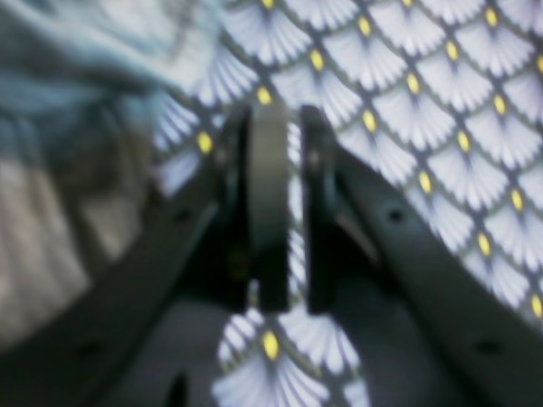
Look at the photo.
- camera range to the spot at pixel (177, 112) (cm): 15.7
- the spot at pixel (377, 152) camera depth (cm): 17.4
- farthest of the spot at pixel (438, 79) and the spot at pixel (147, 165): spot at pixel (438, 79)
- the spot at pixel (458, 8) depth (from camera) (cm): 20.0
